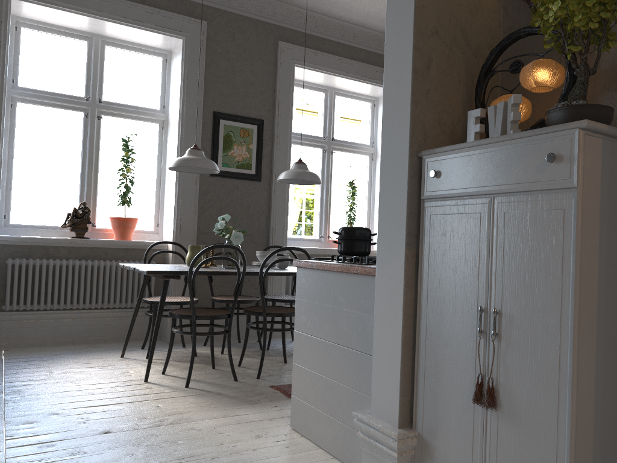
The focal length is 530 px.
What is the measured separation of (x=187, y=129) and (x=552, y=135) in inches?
157

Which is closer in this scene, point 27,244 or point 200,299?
point 27,244

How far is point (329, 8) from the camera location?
533cm

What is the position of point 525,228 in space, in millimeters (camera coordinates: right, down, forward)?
(563, -8, 1547)

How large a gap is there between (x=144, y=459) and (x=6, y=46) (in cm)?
353

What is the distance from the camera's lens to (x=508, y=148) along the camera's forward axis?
1.60m

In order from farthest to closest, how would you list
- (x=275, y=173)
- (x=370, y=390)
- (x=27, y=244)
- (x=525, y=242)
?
(x=275, y=173) → (x=27, y=244) → (x=370, y=390) → (x=525, y=242)

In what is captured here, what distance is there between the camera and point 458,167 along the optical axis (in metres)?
1.78

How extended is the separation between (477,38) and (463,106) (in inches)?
11.3

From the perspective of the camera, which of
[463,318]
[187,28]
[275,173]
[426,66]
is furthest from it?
[275,173]

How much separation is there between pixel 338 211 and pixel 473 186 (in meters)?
8.77

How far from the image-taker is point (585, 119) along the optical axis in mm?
1393

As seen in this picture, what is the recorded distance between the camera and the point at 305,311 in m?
2.64

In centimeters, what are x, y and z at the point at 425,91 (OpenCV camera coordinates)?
(35, -52, 197)

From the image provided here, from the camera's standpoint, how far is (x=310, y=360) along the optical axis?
2.57 m

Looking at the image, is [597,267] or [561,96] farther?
[561,96]

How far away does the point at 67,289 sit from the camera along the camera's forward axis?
456 cm

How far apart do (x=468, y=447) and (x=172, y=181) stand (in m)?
3.95

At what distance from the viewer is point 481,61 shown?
213cm

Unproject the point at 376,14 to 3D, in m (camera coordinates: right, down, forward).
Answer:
(0.46, -2.21, 5.43)

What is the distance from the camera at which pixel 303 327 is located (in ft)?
8.67

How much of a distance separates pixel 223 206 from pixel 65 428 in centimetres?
280
